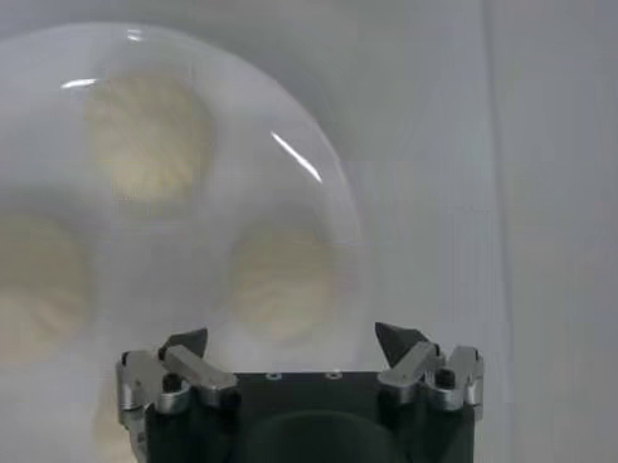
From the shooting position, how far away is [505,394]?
43.0 cm

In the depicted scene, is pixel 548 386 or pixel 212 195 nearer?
pixel 212 195

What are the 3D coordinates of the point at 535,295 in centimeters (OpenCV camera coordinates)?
(22.1, 6.3, 42.2)

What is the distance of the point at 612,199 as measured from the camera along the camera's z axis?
44.1 cm

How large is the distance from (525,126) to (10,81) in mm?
447

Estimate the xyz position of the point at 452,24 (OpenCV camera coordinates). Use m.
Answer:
(0.147, -0.213, 0.442)

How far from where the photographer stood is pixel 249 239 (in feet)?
1.01

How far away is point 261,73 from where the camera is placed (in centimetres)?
30.1

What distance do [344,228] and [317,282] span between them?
0.156ft

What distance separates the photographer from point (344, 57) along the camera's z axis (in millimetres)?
372

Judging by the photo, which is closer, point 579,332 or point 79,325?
point 79,325

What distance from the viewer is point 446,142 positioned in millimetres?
421

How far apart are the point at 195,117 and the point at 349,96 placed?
14.6 centimetres

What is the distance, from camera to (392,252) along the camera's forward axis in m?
0.38

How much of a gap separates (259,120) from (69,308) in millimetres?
182

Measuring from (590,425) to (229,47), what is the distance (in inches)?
18.46

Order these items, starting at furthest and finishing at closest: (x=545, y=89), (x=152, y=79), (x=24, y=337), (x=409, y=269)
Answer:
(x=545, y=89) > (x=409, y=269) > (x=152, y=79) > (x=24, y=337)

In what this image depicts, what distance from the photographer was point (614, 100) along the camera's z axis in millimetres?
451

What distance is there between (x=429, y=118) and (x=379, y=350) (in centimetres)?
22.5

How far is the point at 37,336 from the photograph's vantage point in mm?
234

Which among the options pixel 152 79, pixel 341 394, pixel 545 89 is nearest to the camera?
pixel 341 394

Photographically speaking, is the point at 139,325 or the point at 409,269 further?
the point at 409,269

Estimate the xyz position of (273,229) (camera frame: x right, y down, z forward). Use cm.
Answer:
(-2.7, -0.1, 31.6)
